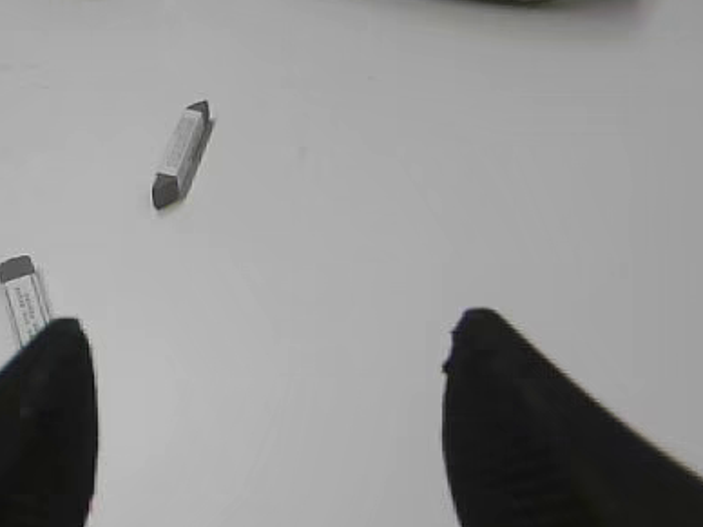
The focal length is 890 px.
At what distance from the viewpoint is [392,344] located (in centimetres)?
37.2

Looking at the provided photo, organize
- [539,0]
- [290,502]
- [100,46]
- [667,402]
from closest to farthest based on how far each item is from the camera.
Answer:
[290,502]
[667,402]
[100,46]
[539,0]

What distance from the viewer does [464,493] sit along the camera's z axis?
0.381ft

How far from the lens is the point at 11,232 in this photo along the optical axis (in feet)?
1.28

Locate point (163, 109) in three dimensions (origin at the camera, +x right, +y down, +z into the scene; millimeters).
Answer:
(-95, -78, 440)

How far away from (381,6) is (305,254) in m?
0.18

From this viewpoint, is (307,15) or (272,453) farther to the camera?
(307,15)

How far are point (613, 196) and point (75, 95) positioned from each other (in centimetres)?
26.9

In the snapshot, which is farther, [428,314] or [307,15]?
[307,15]

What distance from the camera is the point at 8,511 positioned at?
0.277 feet

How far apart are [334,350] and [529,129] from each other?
0.531 feet

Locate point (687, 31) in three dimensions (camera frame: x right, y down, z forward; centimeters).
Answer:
(18.5, -12.8, 50.0)

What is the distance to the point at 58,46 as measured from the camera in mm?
460

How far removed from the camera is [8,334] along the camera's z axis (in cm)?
36.2

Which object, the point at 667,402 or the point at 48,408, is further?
the point at 667,402

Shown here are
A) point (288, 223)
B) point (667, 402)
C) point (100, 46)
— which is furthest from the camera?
point (100, 46)

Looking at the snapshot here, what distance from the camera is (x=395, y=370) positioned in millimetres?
366

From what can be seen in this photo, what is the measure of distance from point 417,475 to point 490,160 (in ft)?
0.54

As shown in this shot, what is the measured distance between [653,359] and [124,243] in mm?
229

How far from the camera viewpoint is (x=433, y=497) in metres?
0.34

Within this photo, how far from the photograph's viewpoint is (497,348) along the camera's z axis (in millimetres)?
109

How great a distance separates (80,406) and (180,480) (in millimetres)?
234

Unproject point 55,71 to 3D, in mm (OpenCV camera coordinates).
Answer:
(-155, -100, 450)
